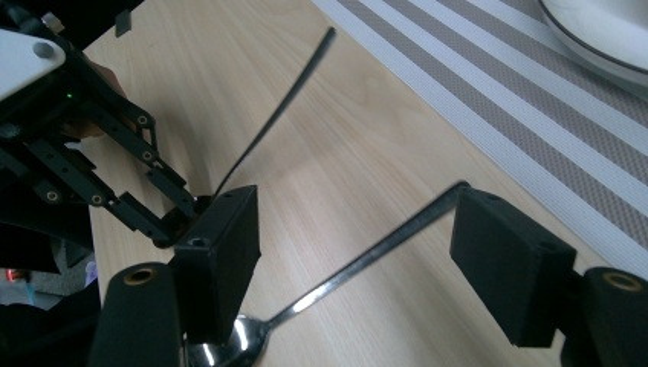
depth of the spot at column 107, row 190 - 8.1 in
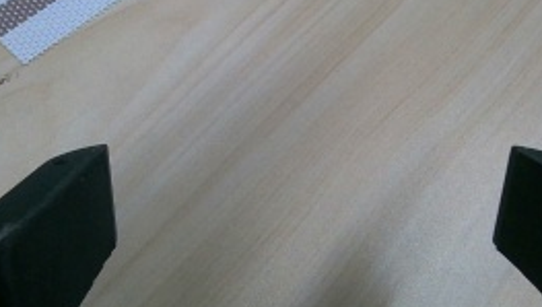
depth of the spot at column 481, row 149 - 6.0 in
